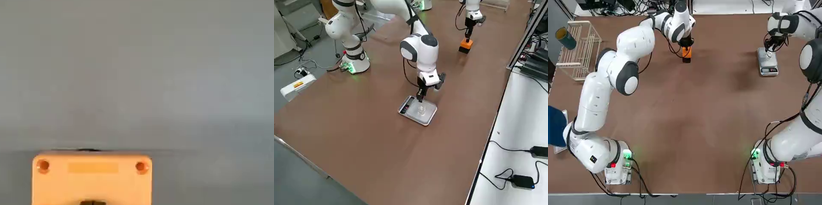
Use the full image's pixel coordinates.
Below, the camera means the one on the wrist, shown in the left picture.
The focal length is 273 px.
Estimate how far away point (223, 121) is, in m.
0.239
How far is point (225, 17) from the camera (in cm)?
23.6
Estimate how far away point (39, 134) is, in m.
0.229
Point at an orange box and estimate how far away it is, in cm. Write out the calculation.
Position in the image: (90, 188)
Edges: (31, 198), (151, 198)
Span in pixels = 151 − 31 = 120 px
Real span ≈ 7.5 cm
Distance = focal length × real span / span in pixels = 273 × 7.5 / 120 = 17.1 cm
